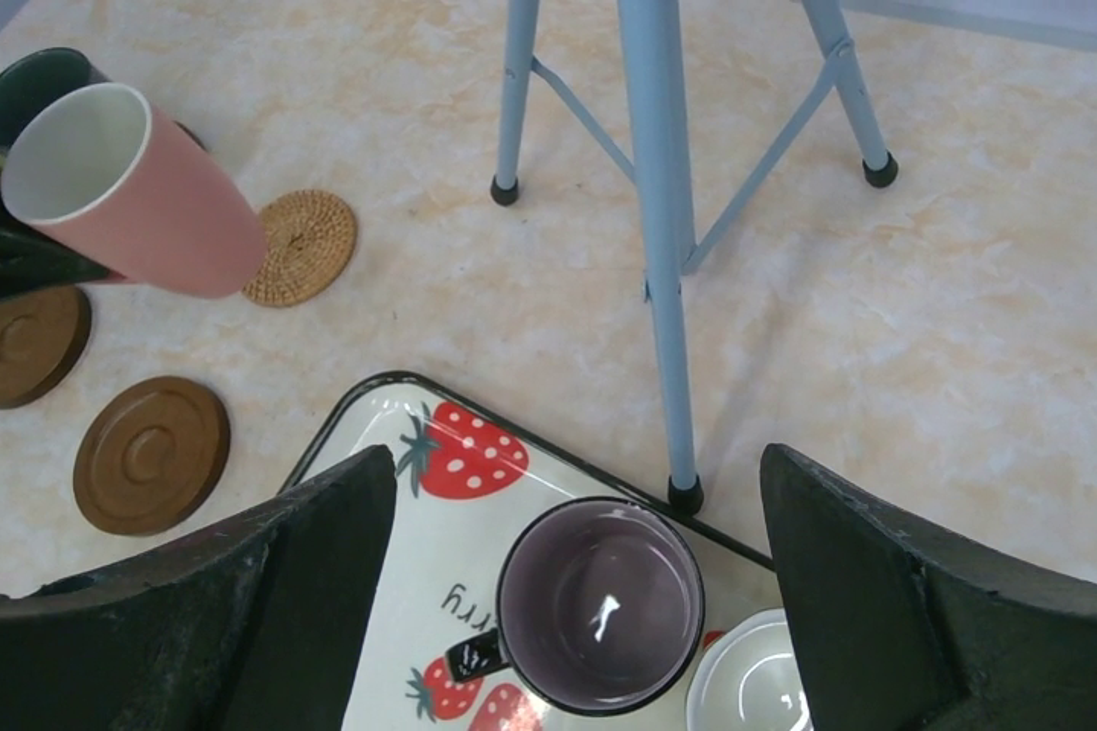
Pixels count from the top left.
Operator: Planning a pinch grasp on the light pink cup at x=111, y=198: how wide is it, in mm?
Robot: 80
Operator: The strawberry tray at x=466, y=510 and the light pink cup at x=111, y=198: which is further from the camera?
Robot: strawberry tray
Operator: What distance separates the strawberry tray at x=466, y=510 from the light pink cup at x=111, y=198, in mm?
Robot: 237
